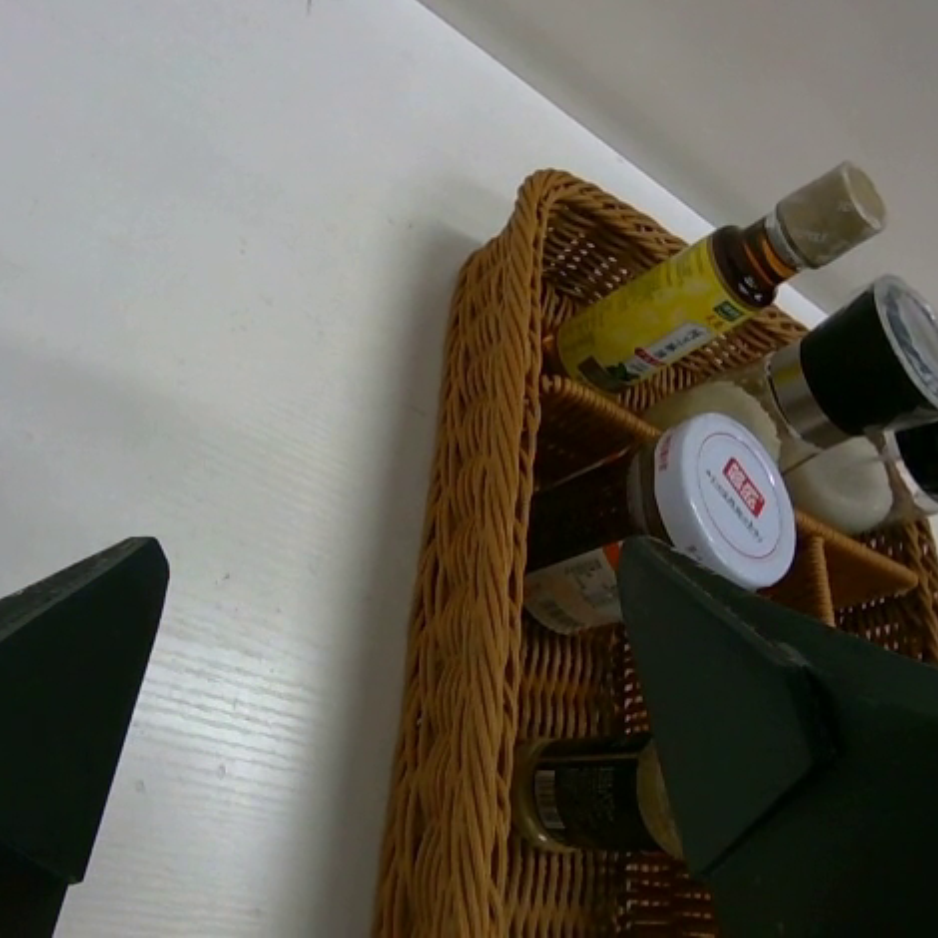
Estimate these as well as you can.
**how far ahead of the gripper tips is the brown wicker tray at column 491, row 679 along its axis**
16 millimetres

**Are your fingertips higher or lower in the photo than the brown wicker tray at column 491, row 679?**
higher

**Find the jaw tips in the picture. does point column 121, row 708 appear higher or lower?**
lower

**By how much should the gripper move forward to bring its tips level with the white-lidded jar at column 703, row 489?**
72 millimetres

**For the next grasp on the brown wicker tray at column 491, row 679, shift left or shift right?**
right

